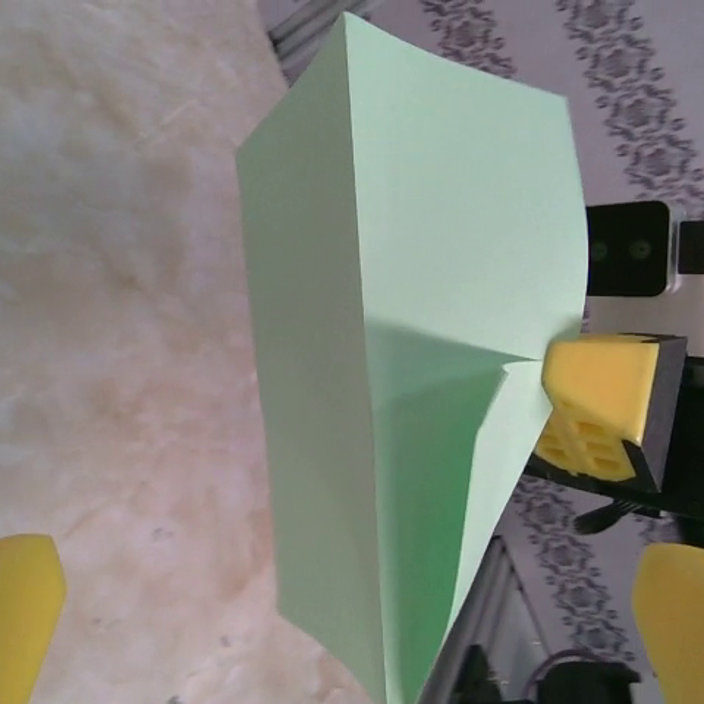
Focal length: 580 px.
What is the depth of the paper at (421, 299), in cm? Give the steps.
Real size ~ 13.9 cm
Opposite edges: (396, 39), (452, 620)
Size in pixels = sqrt((452 - 396)**2 + (620 - 39)**2) = 584 px
Distance from the camera = focal length * real size / size in pixels = 580 * 13.9 / 584 = 13.8 cm
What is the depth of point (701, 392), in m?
0.21
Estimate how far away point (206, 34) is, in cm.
55.8
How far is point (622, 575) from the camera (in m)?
0.75
